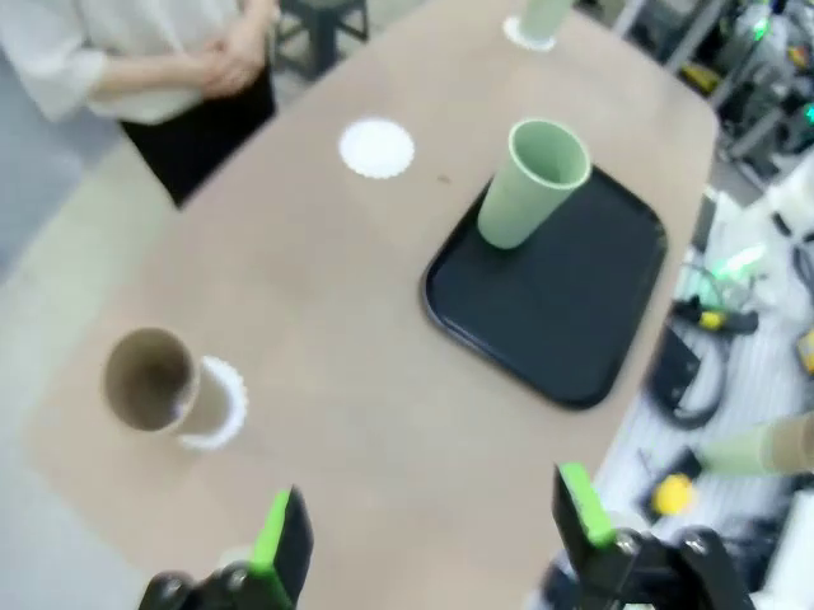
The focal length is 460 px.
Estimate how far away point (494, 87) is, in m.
0.657
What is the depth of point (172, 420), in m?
0.393
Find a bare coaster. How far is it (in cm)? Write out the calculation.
Location: (378, 146)
Opposite edges: (337, 148), (415, 148)
Span in pixels = 415 − 337 = 78 px
Physical span ≈ 10.3 cm
Distance from the camera = focal length × physical span ÷ span in pixels = 460 × 10.3 ÷ 78 = 60.7 cm
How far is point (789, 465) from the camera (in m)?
0.473
